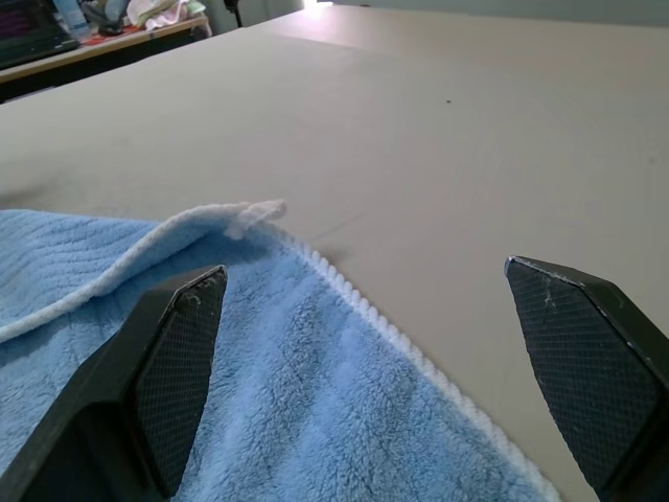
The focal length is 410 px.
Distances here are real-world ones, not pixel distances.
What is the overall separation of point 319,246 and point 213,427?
0.11m

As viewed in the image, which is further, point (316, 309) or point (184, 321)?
point (316, 309)

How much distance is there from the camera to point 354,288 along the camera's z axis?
20.3cm

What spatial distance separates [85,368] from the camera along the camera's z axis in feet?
0.20

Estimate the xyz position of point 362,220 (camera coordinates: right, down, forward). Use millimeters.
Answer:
(19, -18, 246)

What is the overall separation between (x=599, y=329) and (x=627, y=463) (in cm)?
2.0

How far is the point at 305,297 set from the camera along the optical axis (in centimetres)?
19.3

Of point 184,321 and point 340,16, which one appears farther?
point 340,16

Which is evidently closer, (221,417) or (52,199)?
(221,417)

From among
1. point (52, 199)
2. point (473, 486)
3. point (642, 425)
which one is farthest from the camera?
point (52, 199)

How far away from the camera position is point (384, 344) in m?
0.17

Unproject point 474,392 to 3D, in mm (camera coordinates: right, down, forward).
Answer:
(52, 52, 149)

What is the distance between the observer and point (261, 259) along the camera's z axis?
21.3 centimetres

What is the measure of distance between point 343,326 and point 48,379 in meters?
0.14

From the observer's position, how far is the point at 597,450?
0.07m

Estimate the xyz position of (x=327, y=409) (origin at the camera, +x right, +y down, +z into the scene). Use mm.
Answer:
(-1, 56, 145)

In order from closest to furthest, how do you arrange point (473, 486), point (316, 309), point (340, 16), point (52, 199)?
1. point (473, 486)
2. point (316, 309)
3. point (52, 199)
4. point (340, 16)

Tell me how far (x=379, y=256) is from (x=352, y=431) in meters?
0.10

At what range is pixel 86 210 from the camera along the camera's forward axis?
1.086ft

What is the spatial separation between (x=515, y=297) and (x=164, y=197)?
0.29m

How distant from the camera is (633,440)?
0.06 metres

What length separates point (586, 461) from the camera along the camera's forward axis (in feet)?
0.23
